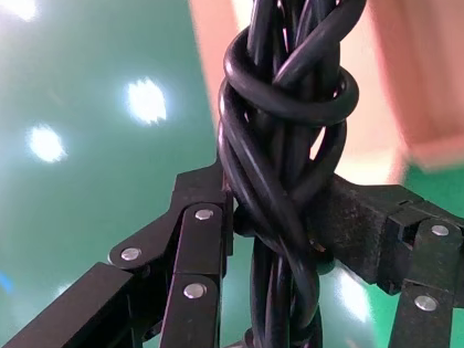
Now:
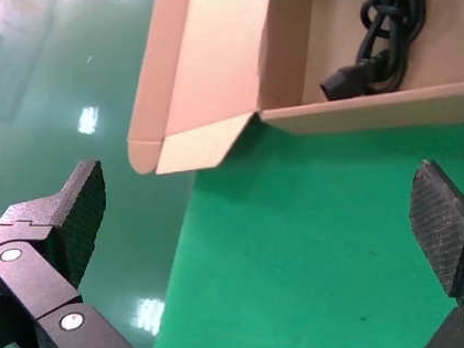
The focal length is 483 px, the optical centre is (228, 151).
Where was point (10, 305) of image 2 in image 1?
on the gripper
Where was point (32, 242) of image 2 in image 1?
on the gripper
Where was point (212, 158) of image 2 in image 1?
hidden
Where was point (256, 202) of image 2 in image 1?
hidden
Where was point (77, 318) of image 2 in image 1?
on the gripper
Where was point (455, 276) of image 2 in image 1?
on the gripper
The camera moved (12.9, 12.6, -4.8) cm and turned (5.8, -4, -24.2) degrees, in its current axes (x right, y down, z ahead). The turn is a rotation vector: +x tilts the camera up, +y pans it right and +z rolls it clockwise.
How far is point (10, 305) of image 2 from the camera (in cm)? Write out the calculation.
Match in image 1: it moves with the camera, so can't triangulate
Depth by eye ≈ 10.1 cm
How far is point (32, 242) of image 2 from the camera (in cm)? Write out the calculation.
Match in image 1: it moves with the camera, so can't triangulate
Depth by eye ≈ 11.3 cm
